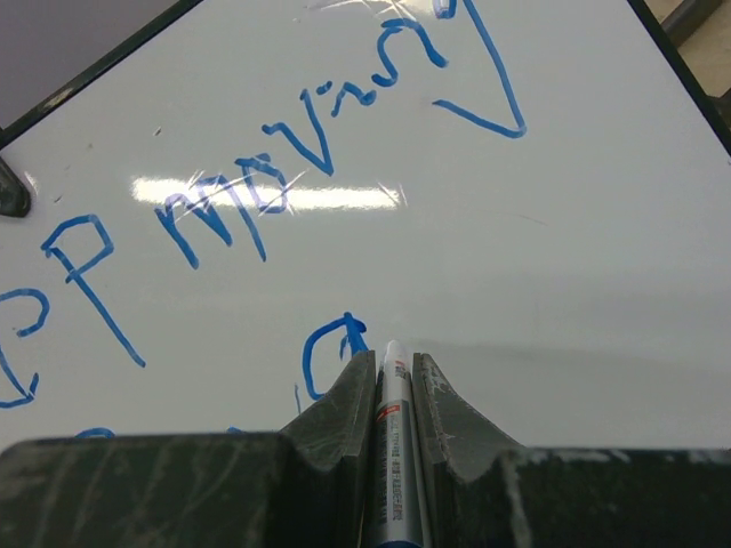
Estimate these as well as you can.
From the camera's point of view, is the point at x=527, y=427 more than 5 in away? yes
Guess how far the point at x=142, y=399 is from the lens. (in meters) approx. 0.217 m
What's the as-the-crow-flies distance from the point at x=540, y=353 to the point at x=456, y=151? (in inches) approx. 3.6 in
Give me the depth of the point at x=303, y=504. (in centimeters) approx. 4.4 cm
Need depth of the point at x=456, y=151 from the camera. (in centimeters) approx. 20.2 cm
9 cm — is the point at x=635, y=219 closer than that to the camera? no
